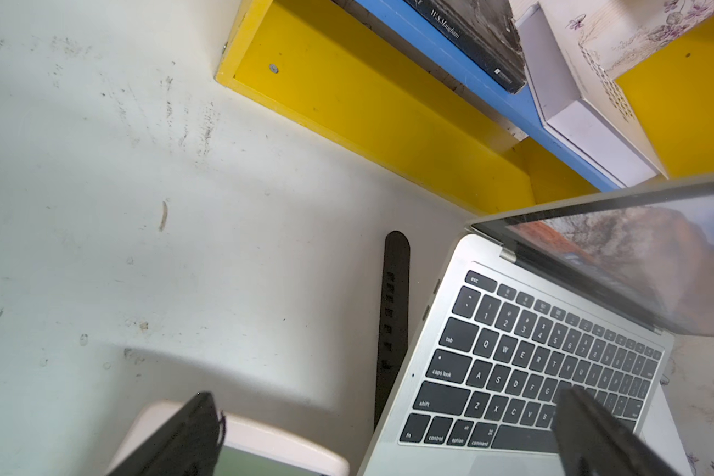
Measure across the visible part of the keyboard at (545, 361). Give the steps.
Physical size ~ 9.8 cm
Edges: (509, 449), (566, 311)
Apparent size = sqrt((566 - 509)**2 + (449 - 311)**2) = 149 px
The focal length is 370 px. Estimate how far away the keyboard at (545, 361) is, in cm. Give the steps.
Distance from the camera = focal length * physical size / apparent size = 370 * 9.8 / 149 = 24.3 cm
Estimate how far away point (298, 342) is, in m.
0.27
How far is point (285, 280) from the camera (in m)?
0.29
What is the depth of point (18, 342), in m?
0.18
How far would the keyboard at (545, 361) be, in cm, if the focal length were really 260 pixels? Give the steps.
Distance from the camera = focal length * physical size / apparent size = 260 * 9.8 / 149 = 17.1 cm
